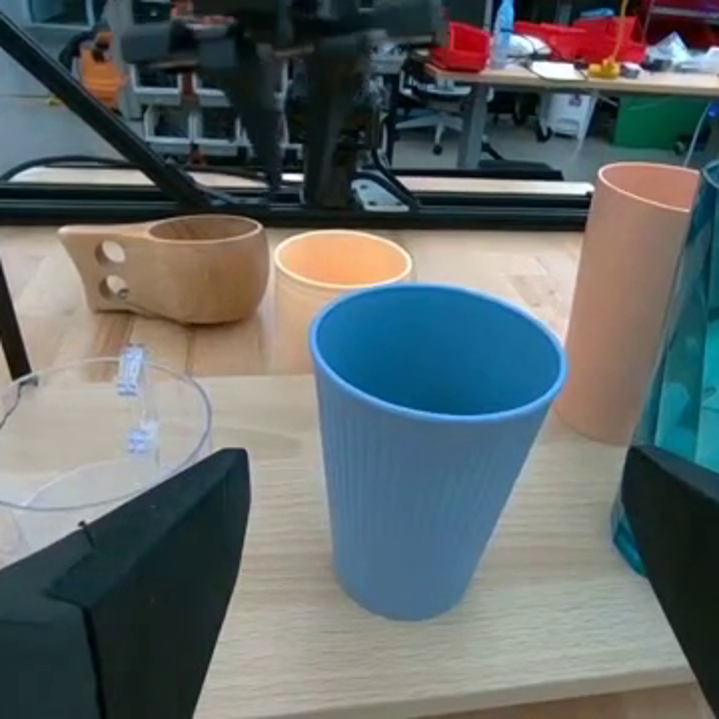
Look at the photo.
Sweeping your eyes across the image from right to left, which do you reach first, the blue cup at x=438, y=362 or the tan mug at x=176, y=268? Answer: the blue cup
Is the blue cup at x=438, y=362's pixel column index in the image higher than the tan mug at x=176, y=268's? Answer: yes
